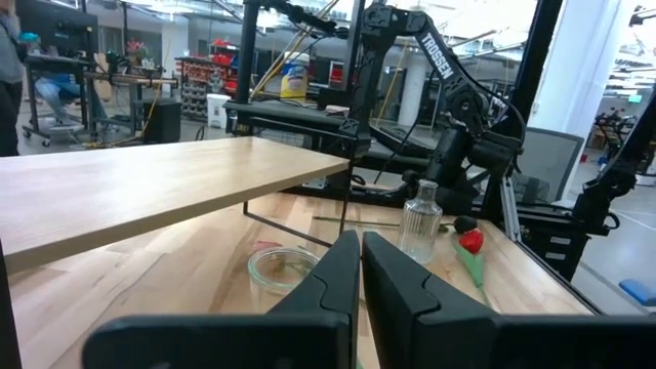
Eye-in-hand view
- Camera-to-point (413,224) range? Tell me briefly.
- 521 millimeters.
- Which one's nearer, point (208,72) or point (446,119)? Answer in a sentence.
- That's point (446,119).
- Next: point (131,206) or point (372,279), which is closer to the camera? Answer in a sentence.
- The nearer one is point (372,279).
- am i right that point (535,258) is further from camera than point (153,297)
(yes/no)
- yes
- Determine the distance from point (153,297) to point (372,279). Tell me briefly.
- About 376 millimeters, straight-line.
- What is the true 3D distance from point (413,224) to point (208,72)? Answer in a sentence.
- The distance is about 4078 millimeters.
